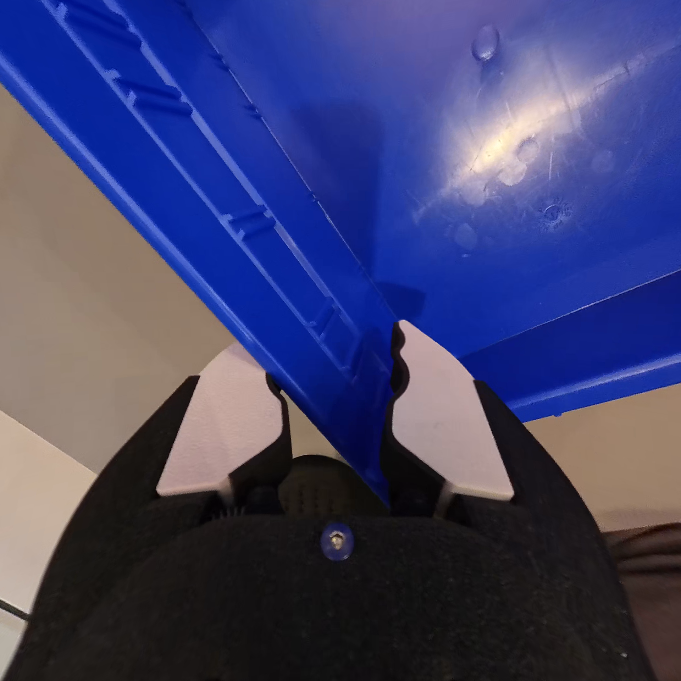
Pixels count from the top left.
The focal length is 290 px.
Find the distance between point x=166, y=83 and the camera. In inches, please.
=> 3.9
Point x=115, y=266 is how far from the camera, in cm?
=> 21.6
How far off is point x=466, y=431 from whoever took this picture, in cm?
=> 7.5
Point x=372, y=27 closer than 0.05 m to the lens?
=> nope
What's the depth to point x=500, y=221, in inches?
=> 5.6
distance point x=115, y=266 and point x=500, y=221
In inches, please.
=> 10.3
